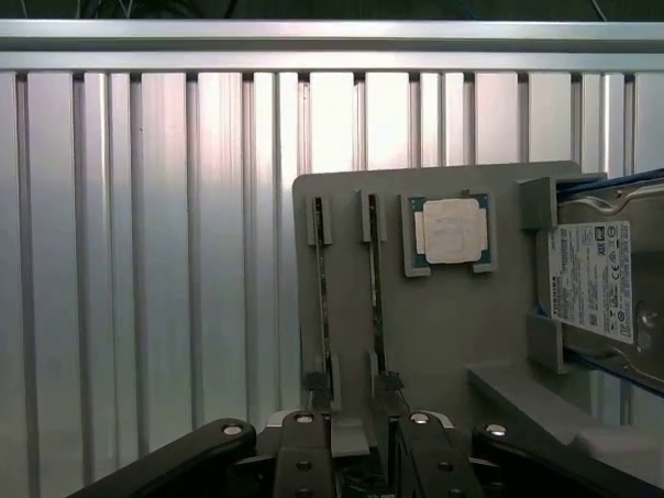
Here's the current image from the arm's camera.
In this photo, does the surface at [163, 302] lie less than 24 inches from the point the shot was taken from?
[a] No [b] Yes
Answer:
[b]
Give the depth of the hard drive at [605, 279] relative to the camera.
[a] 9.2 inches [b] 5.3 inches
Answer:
[a]
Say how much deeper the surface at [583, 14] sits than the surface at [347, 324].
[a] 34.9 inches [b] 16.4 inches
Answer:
[a]
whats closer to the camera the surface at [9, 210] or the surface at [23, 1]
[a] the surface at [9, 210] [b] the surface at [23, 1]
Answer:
[a]
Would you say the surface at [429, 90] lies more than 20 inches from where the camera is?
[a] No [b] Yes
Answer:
[a]
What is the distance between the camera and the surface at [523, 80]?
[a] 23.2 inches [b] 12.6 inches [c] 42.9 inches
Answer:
[b]
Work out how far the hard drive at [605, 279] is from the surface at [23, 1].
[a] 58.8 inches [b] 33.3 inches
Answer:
[a]
